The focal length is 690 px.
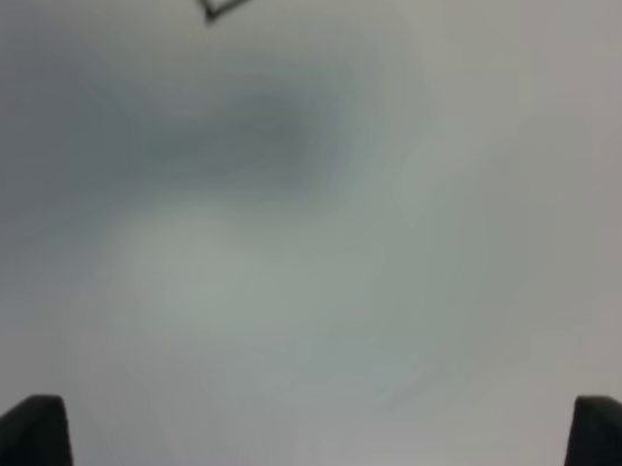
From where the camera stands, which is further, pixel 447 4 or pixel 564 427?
pixel 564 427

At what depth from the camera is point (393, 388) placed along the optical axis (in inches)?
9.43

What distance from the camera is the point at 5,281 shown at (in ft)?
0.619

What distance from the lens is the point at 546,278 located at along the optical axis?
0.248m

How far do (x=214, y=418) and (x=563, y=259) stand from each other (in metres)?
0.133

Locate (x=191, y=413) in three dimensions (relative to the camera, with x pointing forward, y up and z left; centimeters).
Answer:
(21.7, -5.7, 3.7)

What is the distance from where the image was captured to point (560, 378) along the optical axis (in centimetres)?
26.3

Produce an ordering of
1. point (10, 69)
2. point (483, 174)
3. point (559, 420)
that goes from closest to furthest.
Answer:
point (10, 69), point (483, 174), point (559, 420)

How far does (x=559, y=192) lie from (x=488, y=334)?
55 mm

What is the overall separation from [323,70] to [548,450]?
17.3 cm

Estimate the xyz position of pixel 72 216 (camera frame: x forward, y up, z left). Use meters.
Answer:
(0.190, 0.004, 0.065)

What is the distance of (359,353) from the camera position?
231mm

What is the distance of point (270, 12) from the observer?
0.193 m

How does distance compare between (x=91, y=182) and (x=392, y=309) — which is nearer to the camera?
(x=91, y=182)

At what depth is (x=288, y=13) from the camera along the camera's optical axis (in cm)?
19.4

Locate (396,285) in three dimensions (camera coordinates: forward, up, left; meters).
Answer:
(0.229, -0.017, -0.028)

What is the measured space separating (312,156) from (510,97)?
0.068m

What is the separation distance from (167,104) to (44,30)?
35mm

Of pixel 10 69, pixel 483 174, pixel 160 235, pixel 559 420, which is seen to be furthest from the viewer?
pixel 559 420

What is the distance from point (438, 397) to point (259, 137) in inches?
4.52

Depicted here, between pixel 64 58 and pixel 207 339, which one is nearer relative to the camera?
pixel 64 58

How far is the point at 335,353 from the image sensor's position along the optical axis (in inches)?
8.98

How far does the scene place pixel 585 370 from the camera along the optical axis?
267 millimetres
